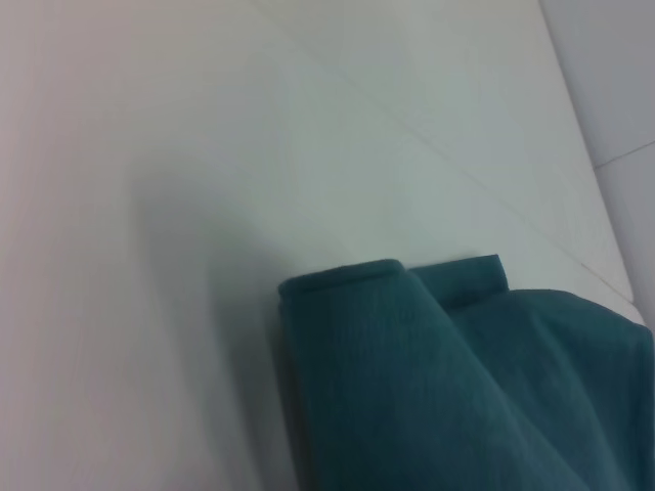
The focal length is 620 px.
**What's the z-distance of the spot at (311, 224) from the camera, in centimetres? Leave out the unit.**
27.4

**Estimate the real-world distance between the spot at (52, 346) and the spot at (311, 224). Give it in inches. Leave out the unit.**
5.3

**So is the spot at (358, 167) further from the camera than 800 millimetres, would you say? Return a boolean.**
False

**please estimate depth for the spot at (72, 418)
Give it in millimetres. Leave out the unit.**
158

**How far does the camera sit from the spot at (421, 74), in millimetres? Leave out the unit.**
451

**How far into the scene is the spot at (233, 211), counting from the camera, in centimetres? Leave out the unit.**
23.5

